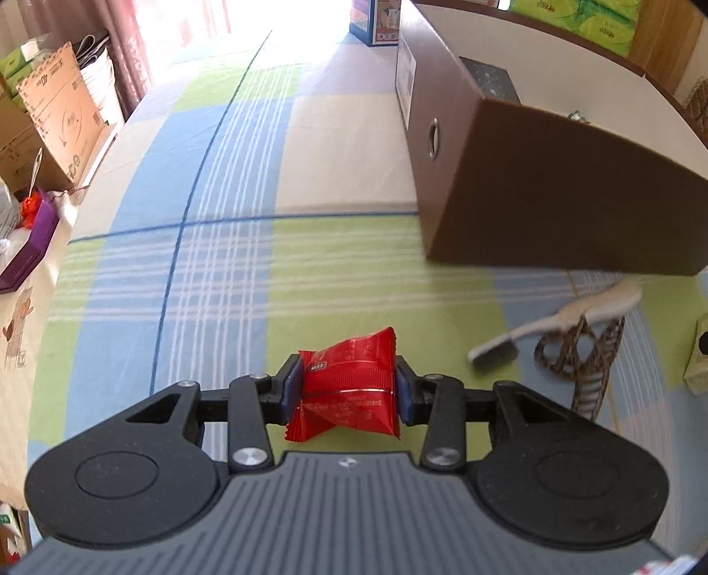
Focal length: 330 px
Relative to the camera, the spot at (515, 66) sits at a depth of 280 millimeters.
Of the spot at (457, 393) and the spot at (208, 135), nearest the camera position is the spot at (457, 393).
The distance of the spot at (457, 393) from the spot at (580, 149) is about 124 millimeters.
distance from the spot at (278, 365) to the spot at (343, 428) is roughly 50 millimeters
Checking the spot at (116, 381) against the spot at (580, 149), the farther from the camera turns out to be the spot at (116, 381).
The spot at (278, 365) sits 176 millimeters from the camera.
